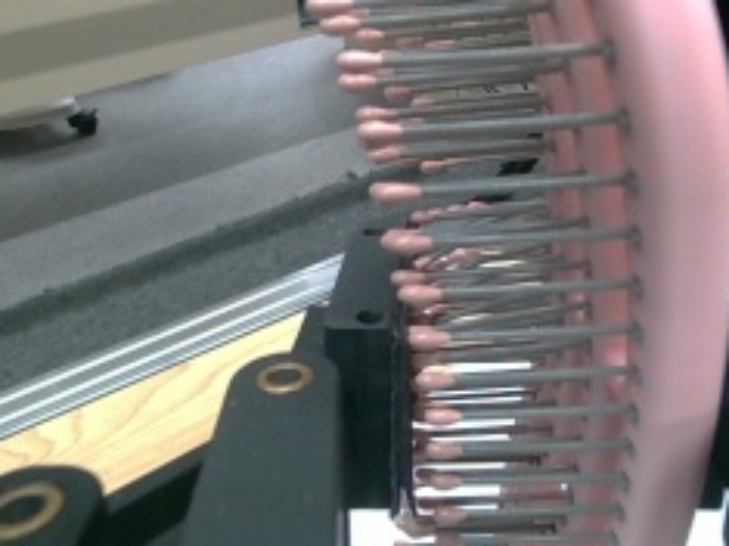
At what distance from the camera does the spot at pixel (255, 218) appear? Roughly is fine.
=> About 1.5 m
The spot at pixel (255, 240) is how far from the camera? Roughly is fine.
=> About 1.4 m
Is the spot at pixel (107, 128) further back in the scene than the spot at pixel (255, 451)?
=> Yep
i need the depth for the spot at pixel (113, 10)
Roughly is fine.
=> About 1.2 m
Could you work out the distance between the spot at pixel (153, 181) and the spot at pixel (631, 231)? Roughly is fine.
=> About 1.6 m
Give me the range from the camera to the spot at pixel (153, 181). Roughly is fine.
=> About 1.6 m
